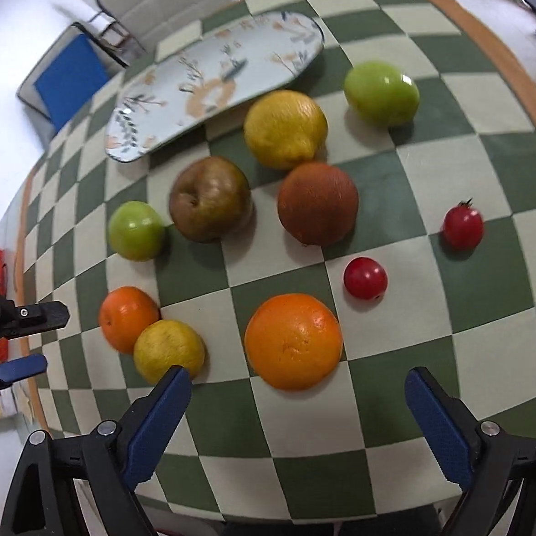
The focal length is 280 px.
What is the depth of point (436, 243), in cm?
19.8
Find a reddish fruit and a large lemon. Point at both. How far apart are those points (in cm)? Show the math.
Reddish fruit: at (366, 278), depth ≈ 19.1 cm
Large lemon: at (285, 126), depth ≈ 18.0 cm
Gap in the image plane ≈ 12.5 cm
Depth gap = 19.1 - 18.0 = 1.1 cm
Total distance = √(gap in the image plane² + depth gap²) = √(12.5² + 1.1²) = 12.5 cm
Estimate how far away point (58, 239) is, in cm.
32.3
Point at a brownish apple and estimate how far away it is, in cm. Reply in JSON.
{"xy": [211, 204], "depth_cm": 19.2}
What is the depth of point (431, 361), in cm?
19.4
